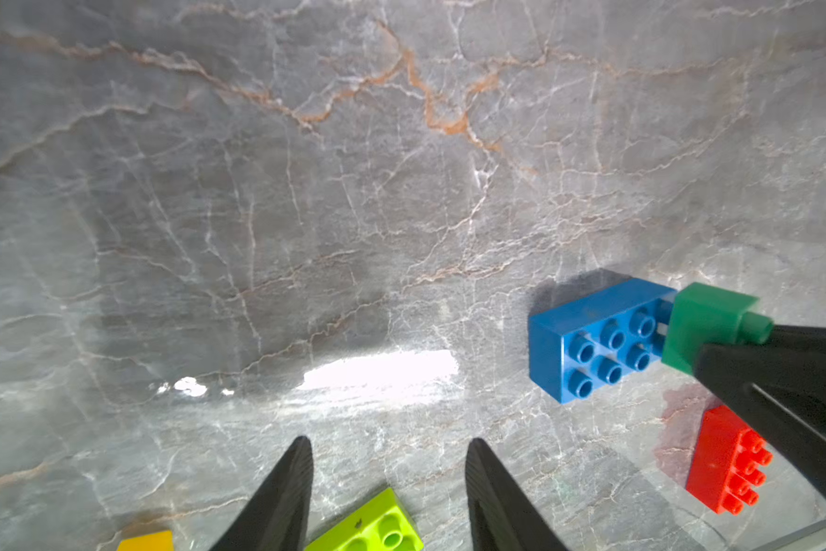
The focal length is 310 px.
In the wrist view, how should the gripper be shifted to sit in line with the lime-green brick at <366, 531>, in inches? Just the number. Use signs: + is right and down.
(-0.3, +2.3)

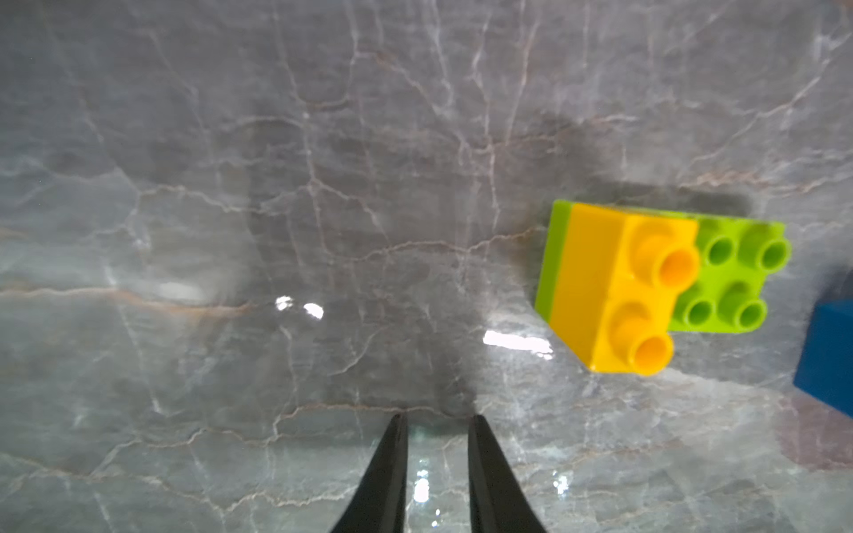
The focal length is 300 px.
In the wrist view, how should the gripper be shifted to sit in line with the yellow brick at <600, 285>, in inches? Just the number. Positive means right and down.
(+1.4, -2.2)

